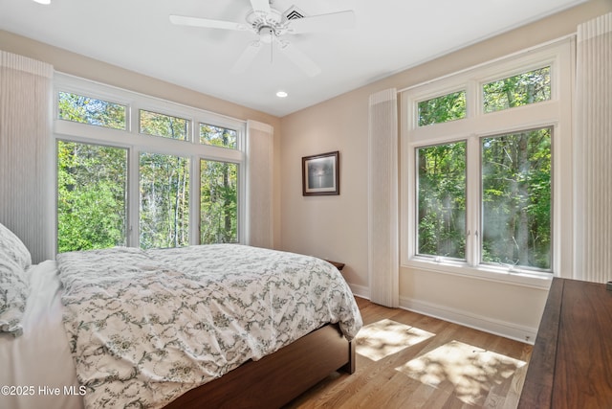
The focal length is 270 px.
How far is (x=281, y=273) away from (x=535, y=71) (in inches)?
119

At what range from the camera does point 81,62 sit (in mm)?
2969

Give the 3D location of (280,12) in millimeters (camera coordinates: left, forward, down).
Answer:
(212, 2242, -1600)

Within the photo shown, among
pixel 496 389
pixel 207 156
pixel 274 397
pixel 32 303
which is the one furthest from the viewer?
pixel 207 156

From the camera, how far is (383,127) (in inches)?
134

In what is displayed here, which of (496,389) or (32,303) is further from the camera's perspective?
(496,389)

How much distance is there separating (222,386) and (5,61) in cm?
344

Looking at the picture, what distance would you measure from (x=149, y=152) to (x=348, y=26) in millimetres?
2878

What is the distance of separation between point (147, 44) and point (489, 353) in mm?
4376

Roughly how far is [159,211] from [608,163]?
4567 millimetres

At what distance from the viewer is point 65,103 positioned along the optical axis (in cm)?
293

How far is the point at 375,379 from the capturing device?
6.45 feet

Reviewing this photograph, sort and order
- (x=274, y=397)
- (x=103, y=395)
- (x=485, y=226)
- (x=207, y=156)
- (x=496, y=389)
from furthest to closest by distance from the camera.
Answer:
(x=207, y=156) → (x=485, y=226) → (x=496, y=389) → (x=274, y=397) → (x=103, y=395)

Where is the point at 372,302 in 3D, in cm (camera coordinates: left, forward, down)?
(-87, 353, 128)

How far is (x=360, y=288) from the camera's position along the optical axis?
3752 millimetres

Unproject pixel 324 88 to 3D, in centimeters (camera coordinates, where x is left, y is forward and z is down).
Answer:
(-27, 383, -165)

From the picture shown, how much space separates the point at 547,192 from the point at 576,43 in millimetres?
1258

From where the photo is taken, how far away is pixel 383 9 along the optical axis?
2293 mm

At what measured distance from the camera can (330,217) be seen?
165 inches

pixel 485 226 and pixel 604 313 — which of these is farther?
pixel 485 226

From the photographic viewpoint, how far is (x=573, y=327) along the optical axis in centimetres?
97

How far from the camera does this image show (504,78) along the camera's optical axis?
2.71 meters

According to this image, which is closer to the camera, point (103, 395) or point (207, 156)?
point (103, 395)
